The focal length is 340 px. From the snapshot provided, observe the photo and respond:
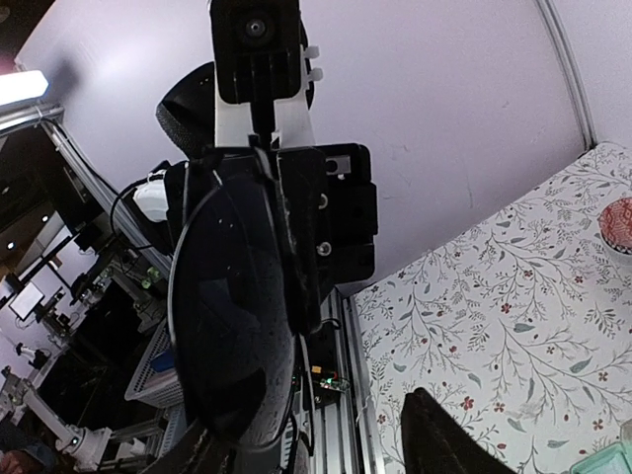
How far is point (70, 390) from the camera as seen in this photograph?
2122 millimetres

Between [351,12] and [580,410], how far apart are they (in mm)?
702

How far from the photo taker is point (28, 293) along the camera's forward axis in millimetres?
2205

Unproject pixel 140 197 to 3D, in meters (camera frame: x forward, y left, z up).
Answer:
(0.420, 0.245, 0.051)

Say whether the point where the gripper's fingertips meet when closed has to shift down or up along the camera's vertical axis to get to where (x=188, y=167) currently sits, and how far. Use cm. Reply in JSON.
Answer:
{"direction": "up", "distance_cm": 8.2}

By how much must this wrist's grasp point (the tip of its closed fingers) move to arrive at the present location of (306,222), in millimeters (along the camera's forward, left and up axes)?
(12, 5, 56)

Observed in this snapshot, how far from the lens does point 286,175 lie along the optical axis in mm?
123

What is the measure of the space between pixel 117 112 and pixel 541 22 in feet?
3.03

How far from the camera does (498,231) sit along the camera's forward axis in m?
0.59

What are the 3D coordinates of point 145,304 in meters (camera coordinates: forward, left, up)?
(1.247, 0.711, -0.286)

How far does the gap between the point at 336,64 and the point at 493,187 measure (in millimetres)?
429

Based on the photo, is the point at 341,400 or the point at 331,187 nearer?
the point at 331,187

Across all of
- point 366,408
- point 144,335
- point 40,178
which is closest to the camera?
point 366,408

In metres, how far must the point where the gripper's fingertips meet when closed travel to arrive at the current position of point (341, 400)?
0.47

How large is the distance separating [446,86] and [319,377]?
0.59 metres

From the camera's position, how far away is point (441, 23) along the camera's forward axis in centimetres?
52.8

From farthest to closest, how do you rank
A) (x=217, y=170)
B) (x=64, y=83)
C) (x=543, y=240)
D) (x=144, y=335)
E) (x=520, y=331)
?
(x=144, y=335)
(x=64, y=83)
(x=543, y=240)
(x=520, y=331)
(x=217, y=170)

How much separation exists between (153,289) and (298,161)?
4.380 ft

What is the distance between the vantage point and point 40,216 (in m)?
2.93

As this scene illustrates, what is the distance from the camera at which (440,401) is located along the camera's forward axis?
0.41 m

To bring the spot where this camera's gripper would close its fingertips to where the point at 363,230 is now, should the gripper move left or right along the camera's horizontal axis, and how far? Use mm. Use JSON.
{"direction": "right", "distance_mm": 22}

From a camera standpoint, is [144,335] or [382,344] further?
[144,335]

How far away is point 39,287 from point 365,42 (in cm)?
341.5

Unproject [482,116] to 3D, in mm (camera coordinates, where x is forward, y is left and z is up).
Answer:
(612, -341, 247)

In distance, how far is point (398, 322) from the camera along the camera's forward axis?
22.82 inches

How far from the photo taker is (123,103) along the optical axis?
1.890ft

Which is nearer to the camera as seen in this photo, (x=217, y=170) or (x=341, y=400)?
(x=217, y=170)
